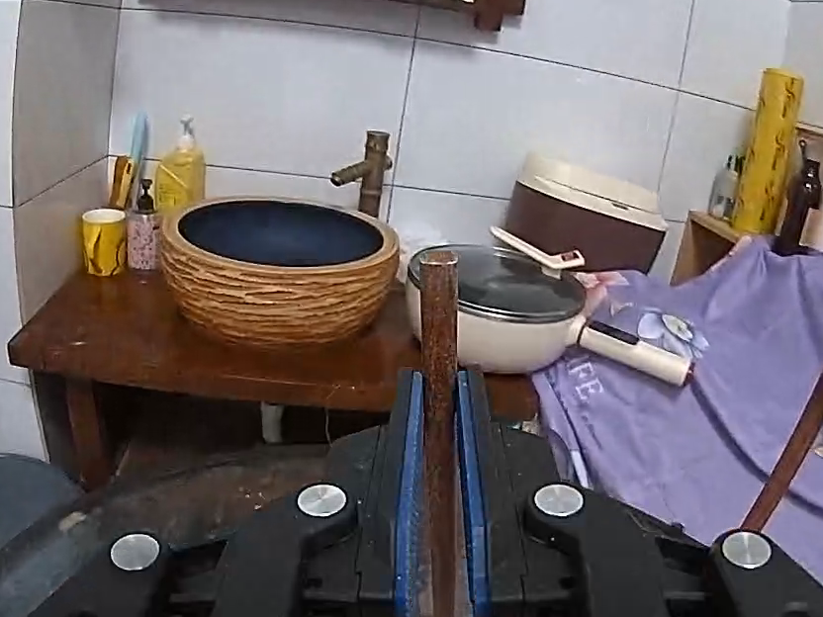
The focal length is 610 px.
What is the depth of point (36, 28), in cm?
69.7
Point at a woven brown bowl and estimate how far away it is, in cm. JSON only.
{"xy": [264, 273], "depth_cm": 77.4}
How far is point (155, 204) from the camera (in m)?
1.057
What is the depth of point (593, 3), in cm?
117.6
